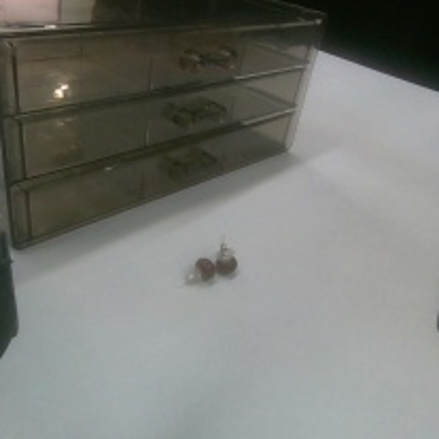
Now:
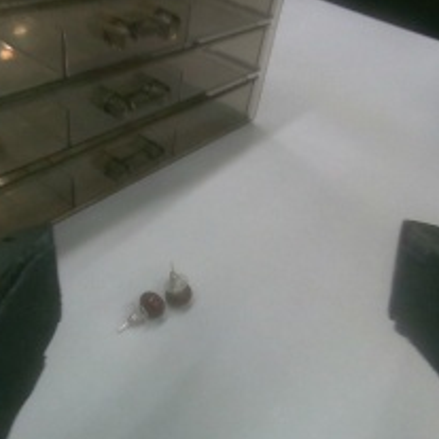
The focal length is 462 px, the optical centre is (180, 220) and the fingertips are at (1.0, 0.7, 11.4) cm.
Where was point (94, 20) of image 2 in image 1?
[175, 49]
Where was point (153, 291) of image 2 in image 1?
[207, 258]
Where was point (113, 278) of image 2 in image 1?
[174, 250]
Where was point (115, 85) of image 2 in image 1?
[183, 102]
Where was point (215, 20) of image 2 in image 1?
[259, 61]
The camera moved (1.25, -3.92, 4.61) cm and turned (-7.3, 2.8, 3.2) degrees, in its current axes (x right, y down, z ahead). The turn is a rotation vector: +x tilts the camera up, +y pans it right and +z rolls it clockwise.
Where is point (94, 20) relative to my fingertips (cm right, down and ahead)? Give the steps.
Match in image 1: (175, 49)
Lens distortion: small
With the camera's turn undone = (175, 49) rotated by (7.3, -2.8, -3.2) degrees = (140, -21)
Parallax in x = 140 − 94 = 46 px
Pixels from centre = 140 − 180 = -40 px
Depth = (focal length × move right − pixels from centre × move ahead) / parallax = (462 × 1.25 − (-40) × 4.61) / 46 = (577.5 − (-184.4)) / 46 = 761.9 / 46 = 16.6 cm
Right of the camera = (x − centre x) × depth / focal length = (94 − 180) × 16.6 / 462 = -3.1 cm
Down from the camera = (y − centre y) × depth / focal length = (20 − 220) × 16.6 / 462 = -7.2 cm
Offset = (right, down, depth) − fingertips = (-3.1, -7.2, 16.6) − (1.0, 0.7, 11.4) = (-4.1, -7.9, 5.2) cm
Between the fingers? no
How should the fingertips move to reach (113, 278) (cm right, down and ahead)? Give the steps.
Match in image 1: (174, 250)
Lens distortion: small
With the camera's turn undone = (174, 250) rotated by (7.3, -2.8, -3.2) degrees = (151, 192)
Parallax in y = 192 − 278 = -86 px
Pixels from centre = 192 − 220 = -28 px
Depth = (focal length × move down − pixels from centre × move ahead) / parallax = (462 × (-3.92) − (-28) × 4.61) / (-86) = (-1811.04 − (-129.08)) / (-86) = -1681.96 / (-86) = 19.6 cm
Right of the camera = (x − centre x) × depth / focal length = (113 − 180) × 19.6 / 462 = -2.8 cm
Down from the camera = (y − centre y) × depth / focal length = (278 − 220) × 19.6 / 462 = 2.5 cm
Offset = (right, down, depth) − fingertips = (-2.8, 2.5, 19.6) − (1.0, 0.7, 11.4) = (-3.8, 1.8, 8.2) cm
Between the fingers? no
